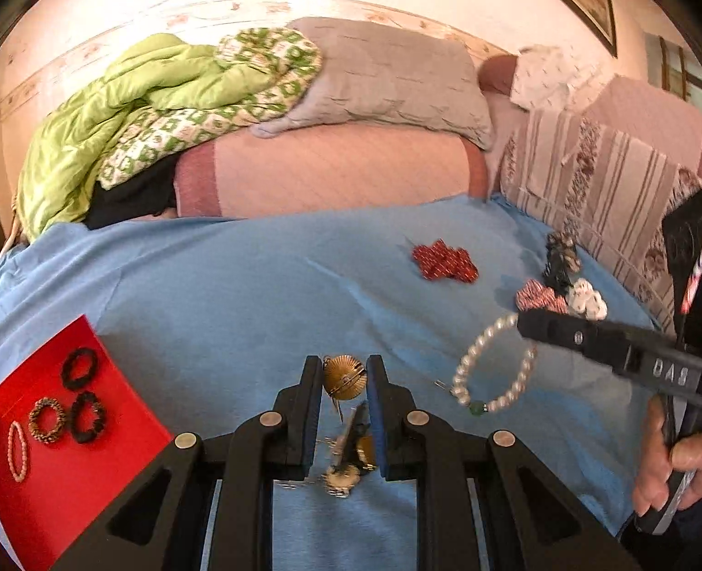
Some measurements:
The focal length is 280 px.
1. whats closer to the camera the blue sheet located at (x=237, y=297) or the gold round pendant located at (x=344, y=377)
A: the gold round pendant
B: the blue sheet
A
2. whats closer to the camera the pillow located at (x=393, y=76) or the green quilt located at (x=163, y=109)
A: the green quilt
B: the pillow
A
3. whats closer to the camera point (x=186, y=159) or the red scrunchie located at (x=445, y=261)
A: the red scrunchie located at (x=445, y=261)
B: point (x=186, y=159)
A
